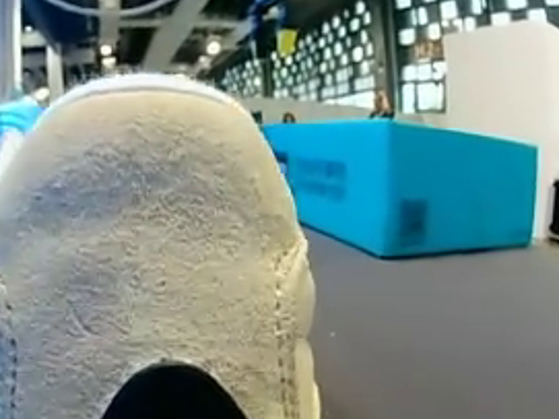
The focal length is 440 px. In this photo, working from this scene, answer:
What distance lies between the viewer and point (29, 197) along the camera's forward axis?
52mm

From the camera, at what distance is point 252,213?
62 mm

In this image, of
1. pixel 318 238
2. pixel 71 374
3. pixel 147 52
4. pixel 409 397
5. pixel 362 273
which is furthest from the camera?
pixel 147 52

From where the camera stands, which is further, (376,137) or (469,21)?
(469,21)

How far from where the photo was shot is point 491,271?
1.374ft

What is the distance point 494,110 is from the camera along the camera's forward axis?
518.8 centimetres

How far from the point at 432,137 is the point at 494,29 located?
5.807 meters

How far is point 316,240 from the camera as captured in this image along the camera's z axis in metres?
0.519

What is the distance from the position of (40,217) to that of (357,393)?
0.182 metres

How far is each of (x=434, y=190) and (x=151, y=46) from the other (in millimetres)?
7225

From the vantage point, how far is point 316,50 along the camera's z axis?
24.665 ft

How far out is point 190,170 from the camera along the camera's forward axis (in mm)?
58

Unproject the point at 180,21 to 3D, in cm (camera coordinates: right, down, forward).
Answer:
(-143.4, -315.0, 660.7)

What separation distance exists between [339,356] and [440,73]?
255.99 inches

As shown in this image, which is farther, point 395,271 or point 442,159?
point 442,159

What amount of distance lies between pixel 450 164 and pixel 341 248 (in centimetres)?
16.0

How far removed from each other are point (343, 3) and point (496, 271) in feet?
24.848

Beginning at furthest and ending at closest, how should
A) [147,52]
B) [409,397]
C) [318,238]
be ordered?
[147,52]
[318,238]
[409,397]

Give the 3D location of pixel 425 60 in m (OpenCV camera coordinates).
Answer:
(2.298, -2.253, 6.068)

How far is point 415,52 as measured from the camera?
6.197 meters

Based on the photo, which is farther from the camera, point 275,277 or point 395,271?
point 395,271

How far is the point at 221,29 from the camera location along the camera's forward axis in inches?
271.81

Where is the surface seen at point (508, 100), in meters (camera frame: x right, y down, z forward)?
(3.028, -1.486, 4.964)
